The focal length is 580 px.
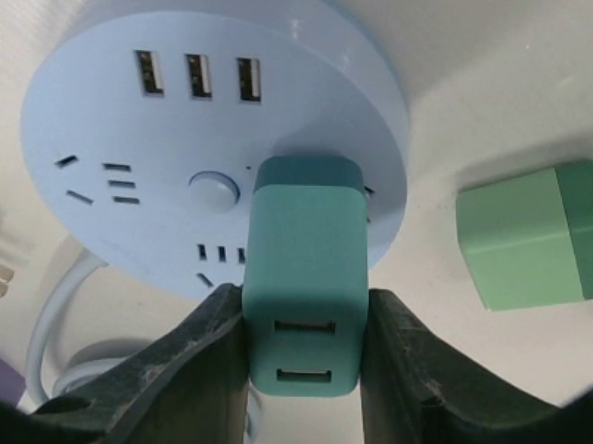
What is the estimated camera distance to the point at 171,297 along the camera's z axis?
24.8cm

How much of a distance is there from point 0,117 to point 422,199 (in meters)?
0.14

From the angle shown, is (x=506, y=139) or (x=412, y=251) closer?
(x=506, y=139)

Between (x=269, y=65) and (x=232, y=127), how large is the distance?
2.0 cm

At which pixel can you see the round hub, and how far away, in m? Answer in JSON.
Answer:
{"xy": [202, 114], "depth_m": 0.142}

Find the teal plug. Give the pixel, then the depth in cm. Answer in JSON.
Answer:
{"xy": [307, 276], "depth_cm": 12.0}

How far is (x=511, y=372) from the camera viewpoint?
0.26 meters

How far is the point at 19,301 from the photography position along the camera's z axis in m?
0.26

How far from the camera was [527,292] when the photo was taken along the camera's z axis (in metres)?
0.18

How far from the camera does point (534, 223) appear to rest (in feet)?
0.54

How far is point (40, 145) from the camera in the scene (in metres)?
0.16

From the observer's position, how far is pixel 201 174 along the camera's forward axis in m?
0.16

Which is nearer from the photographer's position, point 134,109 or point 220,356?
point 220,356

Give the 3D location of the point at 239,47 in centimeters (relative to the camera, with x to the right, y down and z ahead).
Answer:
(-1.2, -3.8, 12.8)

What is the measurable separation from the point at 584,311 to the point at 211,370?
0.18m

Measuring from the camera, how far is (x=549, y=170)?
172 millimetres

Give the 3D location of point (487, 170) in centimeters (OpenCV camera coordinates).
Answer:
(6.0, -1.6, 17.9)

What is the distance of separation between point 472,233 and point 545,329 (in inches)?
3.57

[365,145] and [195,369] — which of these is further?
[365,145]
